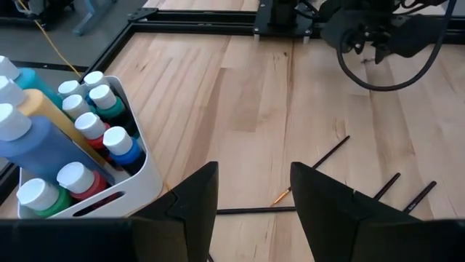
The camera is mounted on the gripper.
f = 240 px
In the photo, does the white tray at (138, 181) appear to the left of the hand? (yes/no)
yes
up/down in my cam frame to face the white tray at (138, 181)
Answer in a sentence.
Camera frame says down.
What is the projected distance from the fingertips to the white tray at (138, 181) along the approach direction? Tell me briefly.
13.8cm.
